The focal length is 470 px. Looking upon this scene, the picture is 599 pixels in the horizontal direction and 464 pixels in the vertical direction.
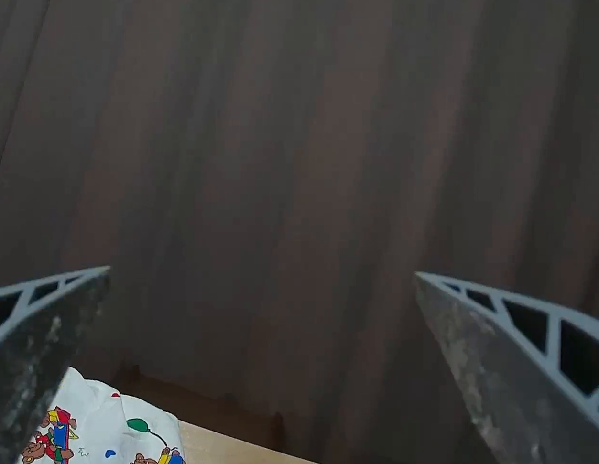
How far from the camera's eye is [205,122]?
42.02 inches

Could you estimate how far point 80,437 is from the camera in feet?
1.29

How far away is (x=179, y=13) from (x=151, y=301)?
0.70 m

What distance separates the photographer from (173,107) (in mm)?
1053

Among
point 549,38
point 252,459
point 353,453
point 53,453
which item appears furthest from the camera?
point 353,453

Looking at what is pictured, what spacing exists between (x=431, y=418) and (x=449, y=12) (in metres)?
0.93

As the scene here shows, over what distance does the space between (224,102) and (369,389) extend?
2.433ft

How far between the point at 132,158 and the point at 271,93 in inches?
14.35

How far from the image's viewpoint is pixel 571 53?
999 mm

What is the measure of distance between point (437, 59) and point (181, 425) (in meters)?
0.90

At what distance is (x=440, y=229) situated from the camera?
105.6 centimetres

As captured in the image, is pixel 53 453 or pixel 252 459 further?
pixel 252 459

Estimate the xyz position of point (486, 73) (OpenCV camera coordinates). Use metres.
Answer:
(0.427, -0.345, 1.010)

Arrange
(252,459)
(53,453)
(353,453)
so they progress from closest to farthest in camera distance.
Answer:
(53,453) < (252,459) < (353,453)

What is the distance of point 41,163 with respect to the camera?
3.479 ft

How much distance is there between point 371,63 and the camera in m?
1.02

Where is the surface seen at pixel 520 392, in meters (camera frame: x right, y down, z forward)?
(0.036, 0.027, 0.078)

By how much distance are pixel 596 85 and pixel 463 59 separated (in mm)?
321

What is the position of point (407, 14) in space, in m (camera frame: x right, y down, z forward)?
(0.255, -0.490, 1.008)

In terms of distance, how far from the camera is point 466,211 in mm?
1051

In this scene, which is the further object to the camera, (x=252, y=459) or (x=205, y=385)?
(x=205, y=385)

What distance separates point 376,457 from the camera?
44.99 inches

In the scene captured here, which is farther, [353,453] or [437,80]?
[353,453]
